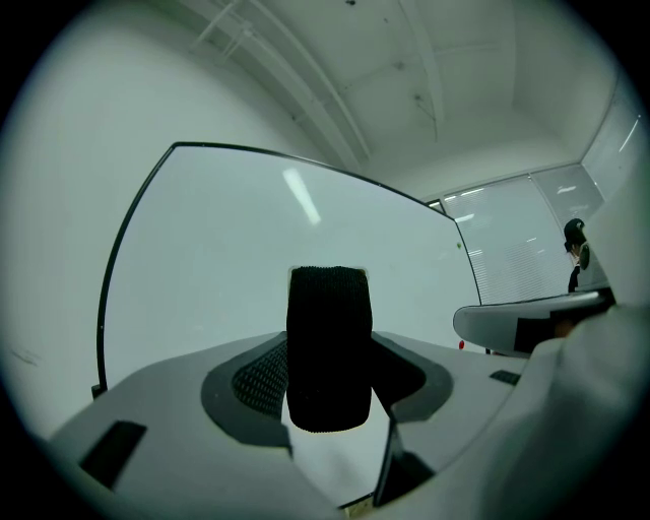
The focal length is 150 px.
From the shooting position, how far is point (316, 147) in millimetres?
1993

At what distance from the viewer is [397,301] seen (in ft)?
1.096

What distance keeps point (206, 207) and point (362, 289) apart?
1.018ft

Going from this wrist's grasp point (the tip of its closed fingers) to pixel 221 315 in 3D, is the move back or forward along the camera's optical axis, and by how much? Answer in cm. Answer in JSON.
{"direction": "forward", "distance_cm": 8.8}

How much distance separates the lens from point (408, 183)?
1.786m

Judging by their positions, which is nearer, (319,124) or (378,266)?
(378,266)

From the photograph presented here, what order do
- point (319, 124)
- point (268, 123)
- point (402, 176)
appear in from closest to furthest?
point (268, 123) < point (319, 124) < point (402, 176)

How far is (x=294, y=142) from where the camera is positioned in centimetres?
147.5

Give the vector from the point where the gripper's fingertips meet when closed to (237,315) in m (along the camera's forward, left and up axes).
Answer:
(0.097, 0.144, -0.033)

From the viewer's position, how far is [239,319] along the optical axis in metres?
0.206

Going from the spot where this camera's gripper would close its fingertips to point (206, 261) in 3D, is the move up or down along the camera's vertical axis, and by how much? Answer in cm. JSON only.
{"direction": "up", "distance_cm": 4.9}

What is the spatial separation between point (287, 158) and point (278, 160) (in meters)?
0.030

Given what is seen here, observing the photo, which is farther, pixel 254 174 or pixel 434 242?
pixel 434 242

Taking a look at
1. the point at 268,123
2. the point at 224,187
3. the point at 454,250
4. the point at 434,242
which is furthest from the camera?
the point at 268,123

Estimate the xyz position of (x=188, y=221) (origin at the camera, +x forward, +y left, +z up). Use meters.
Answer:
(0.217, 0.248, 0.067)

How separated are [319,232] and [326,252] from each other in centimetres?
4.7

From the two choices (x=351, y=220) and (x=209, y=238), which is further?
(x=351, y=220)

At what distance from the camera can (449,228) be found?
0.622 m

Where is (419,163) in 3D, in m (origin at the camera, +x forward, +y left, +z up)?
(1.720, -1.291, 1.329)

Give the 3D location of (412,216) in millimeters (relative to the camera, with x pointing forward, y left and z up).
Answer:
(496, -309, 151)

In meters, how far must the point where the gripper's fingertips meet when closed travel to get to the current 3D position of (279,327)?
0.153

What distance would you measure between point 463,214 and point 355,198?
1770 mm

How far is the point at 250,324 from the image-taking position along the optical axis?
21.0cm

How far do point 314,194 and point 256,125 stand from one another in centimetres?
129.8

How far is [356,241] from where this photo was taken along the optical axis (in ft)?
1.140

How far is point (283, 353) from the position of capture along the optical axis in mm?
74

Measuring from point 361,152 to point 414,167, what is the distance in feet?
2.825
